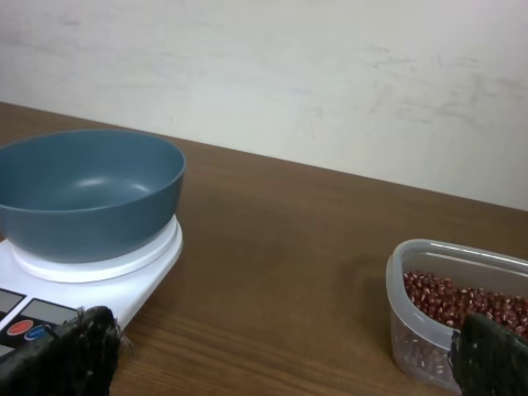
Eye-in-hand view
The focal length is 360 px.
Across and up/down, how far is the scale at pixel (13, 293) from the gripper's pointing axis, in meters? 0.221 metres to the left; 0.115 metres down.
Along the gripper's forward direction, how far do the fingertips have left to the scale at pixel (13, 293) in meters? Around 0.151 metres.
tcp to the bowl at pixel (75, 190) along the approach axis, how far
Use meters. Around 0.271 metres.
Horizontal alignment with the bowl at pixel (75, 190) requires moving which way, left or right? Left.
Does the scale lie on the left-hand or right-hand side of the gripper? Left.
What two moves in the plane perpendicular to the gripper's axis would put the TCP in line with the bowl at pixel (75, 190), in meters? 0.230 metres to the left; 0.079 metres down.
